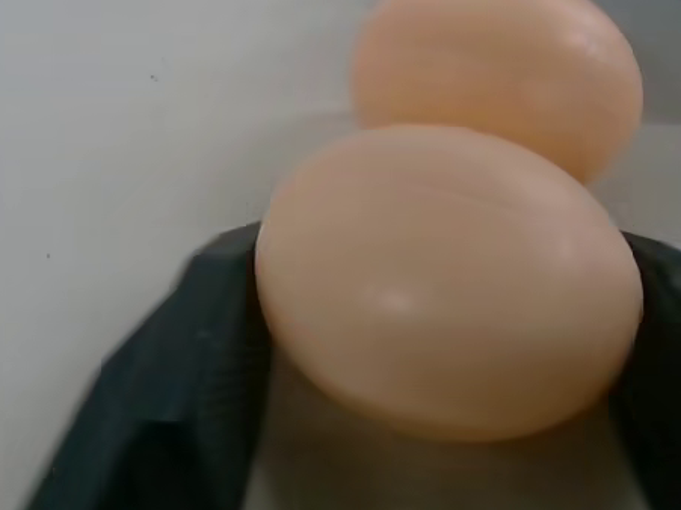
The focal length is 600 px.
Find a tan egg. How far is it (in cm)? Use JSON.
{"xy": [446, 281], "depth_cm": 6.8}
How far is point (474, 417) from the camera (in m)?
0.07
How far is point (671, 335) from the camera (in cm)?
7.0
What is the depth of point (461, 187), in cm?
7.4
